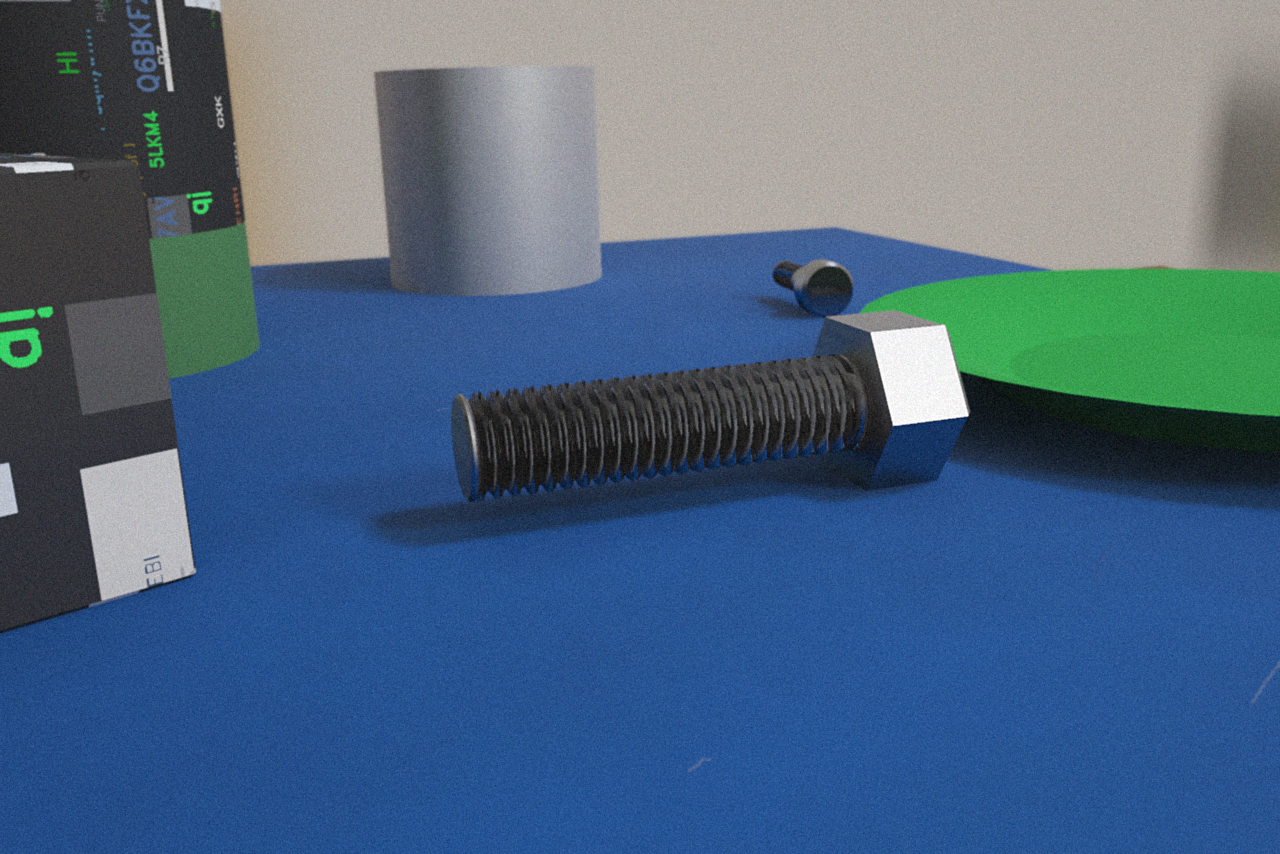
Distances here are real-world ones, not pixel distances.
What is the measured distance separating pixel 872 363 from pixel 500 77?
10.63 inches

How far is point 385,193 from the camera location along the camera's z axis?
1.566ft

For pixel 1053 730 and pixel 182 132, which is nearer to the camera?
pixel 1053 730

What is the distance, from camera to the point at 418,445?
0.262 meters

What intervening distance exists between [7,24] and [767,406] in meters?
0.225

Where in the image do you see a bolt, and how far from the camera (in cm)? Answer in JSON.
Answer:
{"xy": [731, 416], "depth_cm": 21.3}

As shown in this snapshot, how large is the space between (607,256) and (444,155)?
5.23 inches

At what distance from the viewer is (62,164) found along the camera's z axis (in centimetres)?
16.7

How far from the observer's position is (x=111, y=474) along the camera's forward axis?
179mm

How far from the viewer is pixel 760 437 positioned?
216 millimetres

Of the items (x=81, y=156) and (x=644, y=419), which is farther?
(x=81, y=156)

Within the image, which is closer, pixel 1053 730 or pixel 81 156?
pixel 1053 730

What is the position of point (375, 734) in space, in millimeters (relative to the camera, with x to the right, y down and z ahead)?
(-33, 38, 143)

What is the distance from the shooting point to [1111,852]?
0.117 metres

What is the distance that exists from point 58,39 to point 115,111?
0.070ft

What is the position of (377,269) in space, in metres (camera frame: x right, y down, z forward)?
(-0.122, -0.073, 0.540)

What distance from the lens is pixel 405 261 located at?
47.1 cm

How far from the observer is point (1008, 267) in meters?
0.497
